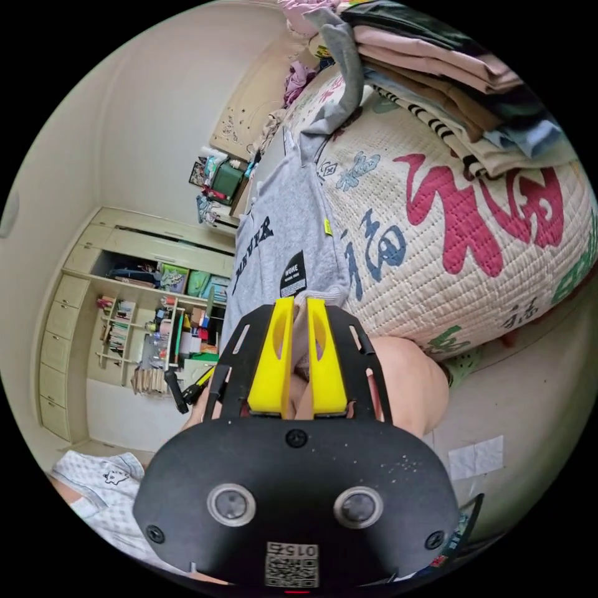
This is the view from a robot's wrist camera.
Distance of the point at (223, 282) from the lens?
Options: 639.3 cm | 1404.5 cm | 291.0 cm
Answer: 291.0 cm
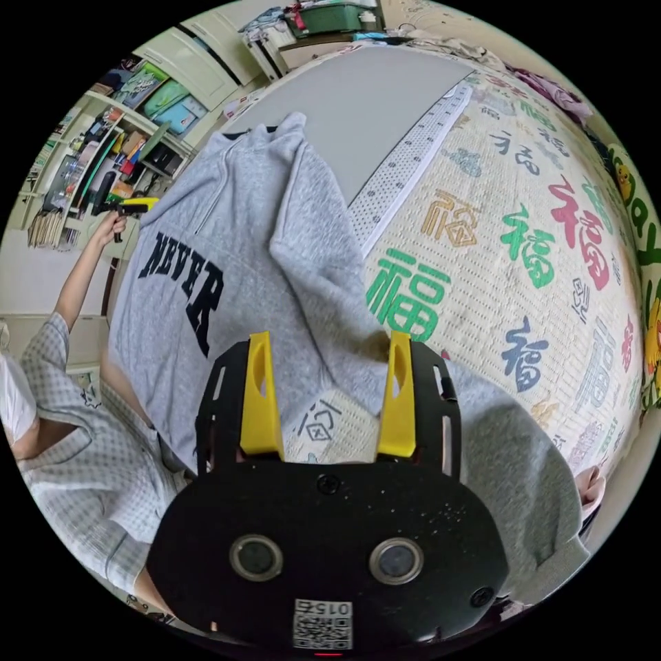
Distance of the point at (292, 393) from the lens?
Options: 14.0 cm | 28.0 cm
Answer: 28.0 cm
